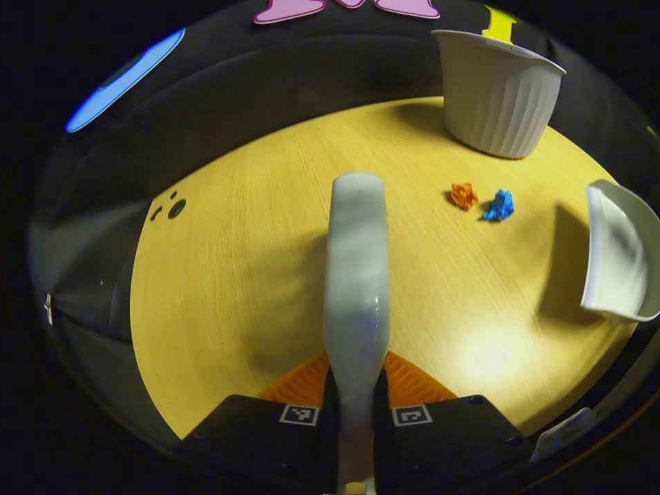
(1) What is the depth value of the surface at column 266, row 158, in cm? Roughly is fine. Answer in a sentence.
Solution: The distance between the lens and the surface at column 266, row 158 is 34 cm.
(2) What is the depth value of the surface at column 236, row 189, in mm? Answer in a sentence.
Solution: From the lens, the surface at column 236, row 189 is about 321 mm away.
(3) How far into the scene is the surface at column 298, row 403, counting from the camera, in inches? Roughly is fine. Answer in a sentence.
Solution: From where the picture was taken, the surface at column 298, row 403 is about 3 in away.
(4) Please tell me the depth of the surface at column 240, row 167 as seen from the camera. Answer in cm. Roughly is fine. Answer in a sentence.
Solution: The camera sees the surface at column 240, row 167 at a depth of 35 cm.
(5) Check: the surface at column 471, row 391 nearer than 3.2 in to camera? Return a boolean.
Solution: False
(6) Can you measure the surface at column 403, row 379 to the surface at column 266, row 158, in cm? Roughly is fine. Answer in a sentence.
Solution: The estimated distance from the surface at column 266, row 158 to the surface at column 403, row 379 is 39 cm.
